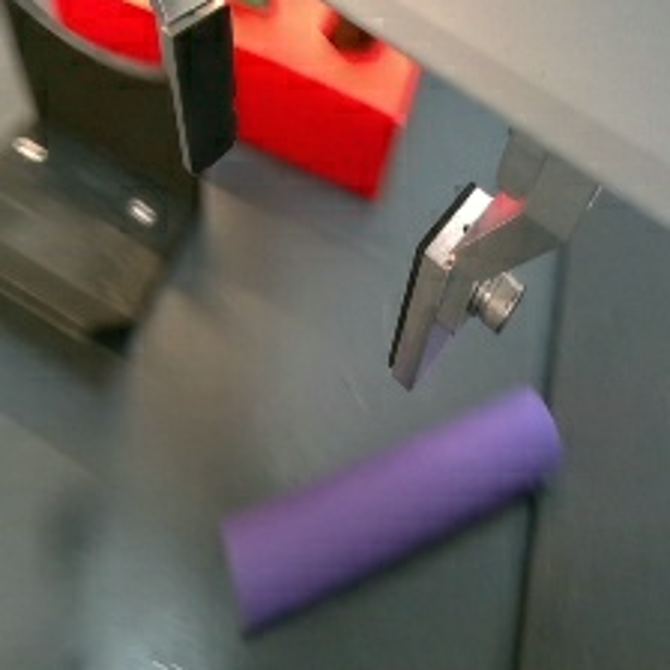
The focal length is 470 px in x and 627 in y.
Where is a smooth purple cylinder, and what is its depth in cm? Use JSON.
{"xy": [288, 554], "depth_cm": 17.2}
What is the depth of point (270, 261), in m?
0.268
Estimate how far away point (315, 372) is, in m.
0.241
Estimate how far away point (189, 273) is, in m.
0.259
